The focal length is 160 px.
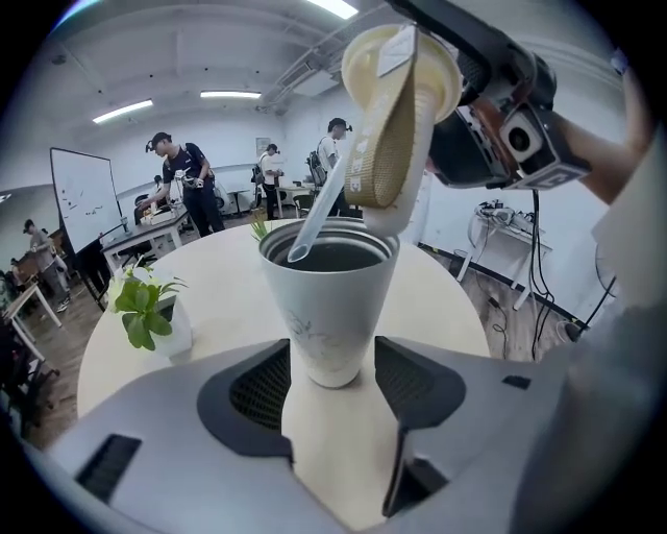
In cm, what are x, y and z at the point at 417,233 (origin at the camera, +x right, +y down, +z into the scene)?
(120.9, -44.1, 206.9)

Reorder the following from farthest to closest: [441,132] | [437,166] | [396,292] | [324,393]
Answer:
[396,292]
[324,393]
[437,166]
[441,132]

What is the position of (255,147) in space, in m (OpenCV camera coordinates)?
(-2.112, -3.201, 3.486)

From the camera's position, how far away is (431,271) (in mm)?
355

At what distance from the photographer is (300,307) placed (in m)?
0.076

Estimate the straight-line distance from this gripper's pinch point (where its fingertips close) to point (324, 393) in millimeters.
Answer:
107

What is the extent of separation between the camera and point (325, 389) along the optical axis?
6.13 inches

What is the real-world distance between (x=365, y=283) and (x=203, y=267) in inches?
19.75

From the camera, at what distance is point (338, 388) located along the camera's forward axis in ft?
0.514

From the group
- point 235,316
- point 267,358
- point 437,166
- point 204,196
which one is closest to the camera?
point 267,358

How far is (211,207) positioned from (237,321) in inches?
75.55

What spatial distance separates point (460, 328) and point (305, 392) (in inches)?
10.09

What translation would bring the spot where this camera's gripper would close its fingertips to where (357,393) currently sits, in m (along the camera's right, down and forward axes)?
(0.021, 0.097, 0.040)

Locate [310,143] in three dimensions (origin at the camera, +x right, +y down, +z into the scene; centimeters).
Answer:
(-55.2, -293.6, 325.9)

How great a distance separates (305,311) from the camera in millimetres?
77

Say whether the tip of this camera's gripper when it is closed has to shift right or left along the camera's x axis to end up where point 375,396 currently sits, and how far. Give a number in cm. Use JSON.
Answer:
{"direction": "right", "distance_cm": 4.1}

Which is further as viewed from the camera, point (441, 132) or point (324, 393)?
point (324, 393)

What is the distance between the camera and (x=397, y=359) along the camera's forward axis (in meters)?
0.069

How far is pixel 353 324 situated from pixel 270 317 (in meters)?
0.214

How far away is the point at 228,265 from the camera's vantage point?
0.396 meters

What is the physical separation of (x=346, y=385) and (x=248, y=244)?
52.3 cm

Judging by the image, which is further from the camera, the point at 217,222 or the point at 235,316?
the point at 217,222

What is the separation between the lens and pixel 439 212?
75.23 inches

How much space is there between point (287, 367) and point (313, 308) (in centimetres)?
4.6

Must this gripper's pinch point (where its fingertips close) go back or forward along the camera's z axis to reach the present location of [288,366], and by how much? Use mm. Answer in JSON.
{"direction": "back", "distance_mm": 24}

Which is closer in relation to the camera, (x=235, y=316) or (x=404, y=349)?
(x=404, y=349)

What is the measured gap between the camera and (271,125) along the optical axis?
11.296 feet
